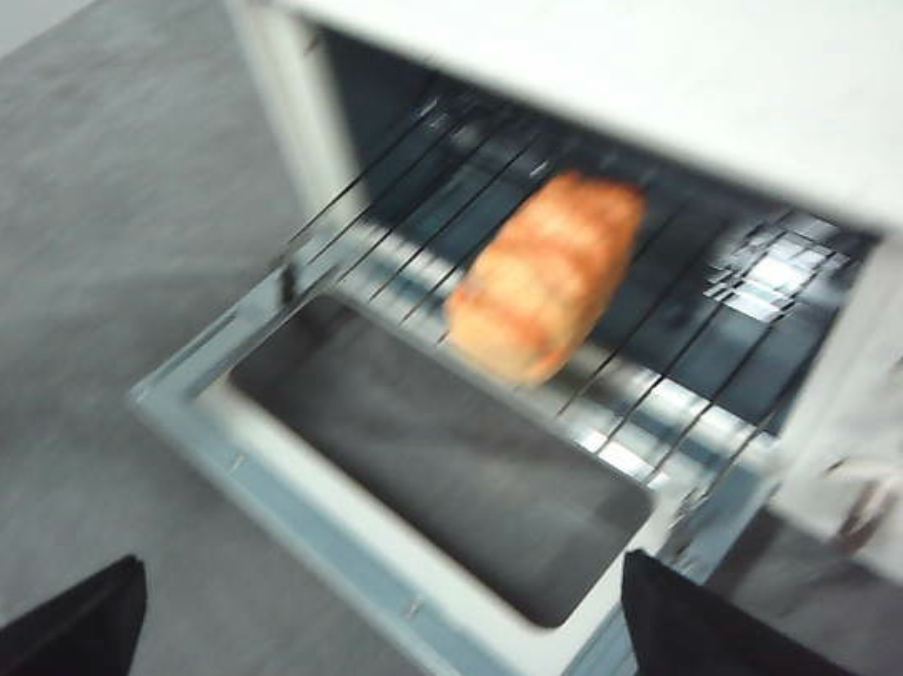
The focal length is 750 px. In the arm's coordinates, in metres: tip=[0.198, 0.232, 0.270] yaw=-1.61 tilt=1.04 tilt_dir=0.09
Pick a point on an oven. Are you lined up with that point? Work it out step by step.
Oven: at (472, 507)
Going straight down, the gripper lands: below the image
Offset right in the image ≈ -0.003 m
Offset up in the image ≈ 0.143 m
Image right, in the arm's axes = (cos(yaw), sin(yaw)) = (cos(-1.61), sin(-1.61)) = (-0.039, -0.999)
Image up, in the arm's axes = (-sin(yaw), cos(yaw)) = (0.999, -0.039)
Move = offset right × image right + offset up × image up = -0.003 × (-0.039, -0.999) + 0.143 × (0.999, -0.039) = (0.143, -0.003) m
New position = tip + move = (0.198, 0.232) + (0.143, -0.003) = (0.341, 0.229) m
Distance to move = √(0.143² + (-0.003)²) = 0.143 m
Lined up (within 0.02 m)? 0.143 ≥ 0.02, so no
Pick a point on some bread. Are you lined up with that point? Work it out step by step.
Bread: at (538, 287)
Going straight down, the gripper lands: below the image
Offset right in the image ≈ 0.040 m
Offset up in the image ≈ 0.172 m
Image right, in the arm's axes = (cos(yaw), sin(yaw)) = (cos(-1.61), sin(-1.61)) = (-0.039, -0.999)
Image up, in the arm's axes = (-sin(yaw), cos(yaw)) = (0.999, -0.039)
Move = offset right × image right + offset up × image up = 0.040 × (-0.039, -0.999) + 0.172 × (0.999, -0.039) = (0.170, -0.047) m
New position = tip + move = (0.198, 0.232) + (0.170, -0.047) = (0.368, 0.185) m
Distance to move = √(0.170² + (-0.047)²) = 0.176 m
Lined up (within 0.02 m)? 0.176 ≥ 0.02, so no
